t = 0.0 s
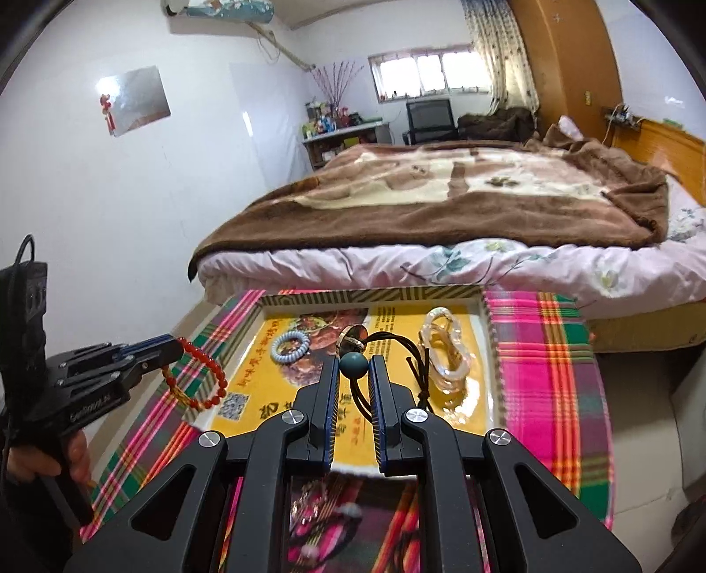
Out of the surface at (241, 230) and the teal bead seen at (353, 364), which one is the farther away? the surface at (241, 230)
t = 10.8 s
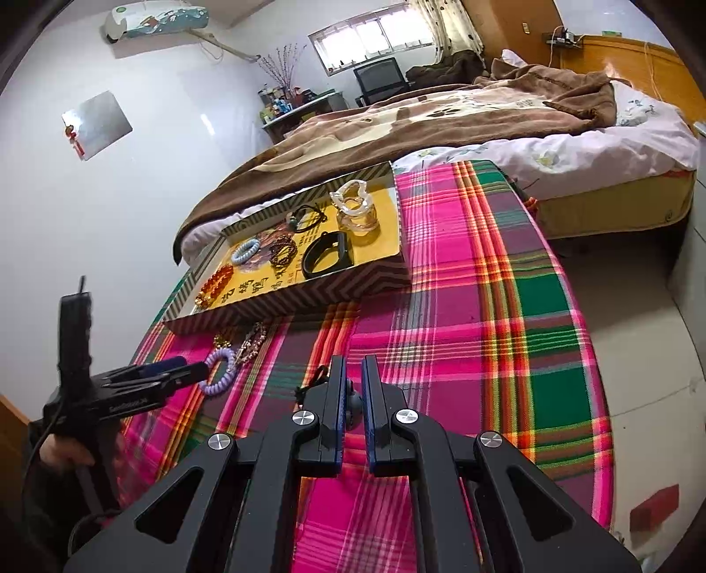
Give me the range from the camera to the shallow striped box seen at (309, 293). 23.5 cm
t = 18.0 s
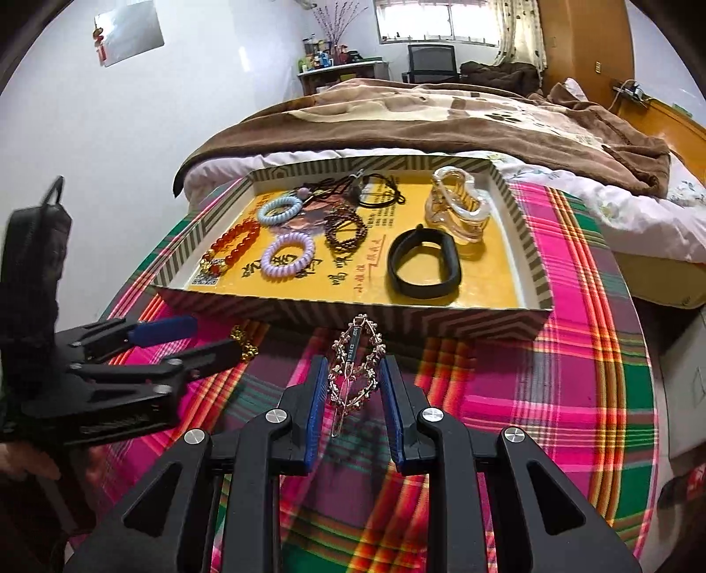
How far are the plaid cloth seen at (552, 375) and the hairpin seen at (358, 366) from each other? 12.7 cm
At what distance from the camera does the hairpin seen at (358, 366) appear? 12.7 cm
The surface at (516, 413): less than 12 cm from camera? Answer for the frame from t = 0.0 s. no
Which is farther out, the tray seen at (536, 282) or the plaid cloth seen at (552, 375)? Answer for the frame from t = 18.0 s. the tray
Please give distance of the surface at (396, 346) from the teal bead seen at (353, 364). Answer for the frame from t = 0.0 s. 20.0 cm
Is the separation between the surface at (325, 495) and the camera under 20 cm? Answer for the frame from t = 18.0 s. yes
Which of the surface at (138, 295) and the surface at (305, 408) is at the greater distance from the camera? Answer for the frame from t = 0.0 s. the surface at (138, 295)
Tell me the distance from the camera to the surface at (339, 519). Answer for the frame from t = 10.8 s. 11.5 cm
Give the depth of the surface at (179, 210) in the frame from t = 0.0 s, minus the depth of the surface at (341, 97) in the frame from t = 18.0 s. 36.8 cm
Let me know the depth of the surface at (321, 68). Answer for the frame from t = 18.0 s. 182.3 cm
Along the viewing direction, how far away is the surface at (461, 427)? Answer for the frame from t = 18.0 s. 7.0 cm
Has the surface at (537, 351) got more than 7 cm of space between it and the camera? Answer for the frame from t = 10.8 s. yes
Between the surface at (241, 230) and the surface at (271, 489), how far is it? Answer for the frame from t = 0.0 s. 85.7 cm
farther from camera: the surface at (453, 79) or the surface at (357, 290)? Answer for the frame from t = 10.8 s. the surface at (453, 79)
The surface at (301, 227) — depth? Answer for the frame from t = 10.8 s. 38.3 cm
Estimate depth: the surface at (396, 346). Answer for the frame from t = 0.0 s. 30.9 cm
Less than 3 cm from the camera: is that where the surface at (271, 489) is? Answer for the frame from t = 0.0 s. no
